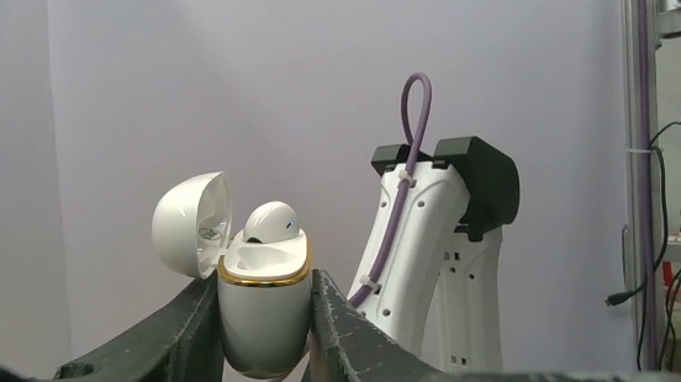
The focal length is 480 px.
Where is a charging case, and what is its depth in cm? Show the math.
Pixel: (263, 277)
Opposite edges: (188, 179), (302, 351)
Size in the image = sqrt((302 - 188)^2 + (351 - 179)^2) = 206 px
Real size: about 5.1 cm
Depth = focal length * real size / size in the image = 480 * 5.1 / 206 = 11.9 cm
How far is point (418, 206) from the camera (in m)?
0.38
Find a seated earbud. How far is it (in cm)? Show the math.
Pixel: (270, 224)
Opposite edges: (245, 226), (296, 218)
Size in the image = sqrt((296 - 245)^2 + (226 - 218)^2) = 52 px
Real size: about 1.4 cm
Depth = focal length * real size / size in the image = 480 * 1.4 / 52 = 12.9 cm
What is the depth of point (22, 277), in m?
0.89
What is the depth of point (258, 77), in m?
0.85
